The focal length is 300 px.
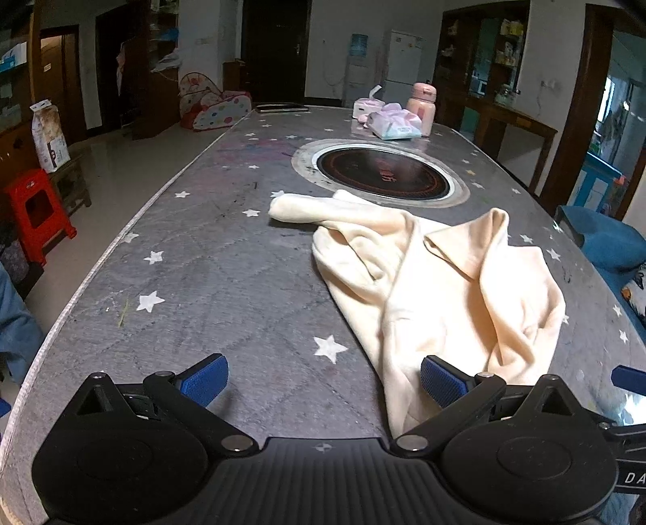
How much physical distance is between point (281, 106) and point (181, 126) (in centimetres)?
313.2

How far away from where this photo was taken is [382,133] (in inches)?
24.77

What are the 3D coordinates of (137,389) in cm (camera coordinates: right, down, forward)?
(-6.3, 3.5, 8.2)

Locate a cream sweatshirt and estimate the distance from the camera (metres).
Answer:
(453, 282), 0.273 metres

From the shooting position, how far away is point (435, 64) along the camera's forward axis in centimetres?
356.3

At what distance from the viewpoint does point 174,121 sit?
10.472ft

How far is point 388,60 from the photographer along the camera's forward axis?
334.2 centimetres

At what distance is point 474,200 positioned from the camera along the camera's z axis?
1.455ft

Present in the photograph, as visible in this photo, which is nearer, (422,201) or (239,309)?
(239,309)

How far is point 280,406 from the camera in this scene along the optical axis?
0.178 meters

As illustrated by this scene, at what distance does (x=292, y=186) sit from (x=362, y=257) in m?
0.187

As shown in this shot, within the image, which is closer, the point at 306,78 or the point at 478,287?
the point at 478,287

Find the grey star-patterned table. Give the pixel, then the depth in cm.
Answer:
[209, 274], 26.1 cm

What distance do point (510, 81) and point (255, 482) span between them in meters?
3.669

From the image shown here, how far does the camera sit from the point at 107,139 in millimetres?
2960

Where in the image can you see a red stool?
(35, 214)

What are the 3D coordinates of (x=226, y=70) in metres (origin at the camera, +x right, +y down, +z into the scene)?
(-1.382, -3.004, 3.276)

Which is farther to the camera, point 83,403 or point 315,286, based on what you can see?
point 315,286

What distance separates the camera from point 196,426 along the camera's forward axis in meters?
0.066

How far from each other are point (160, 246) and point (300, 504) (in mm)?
309
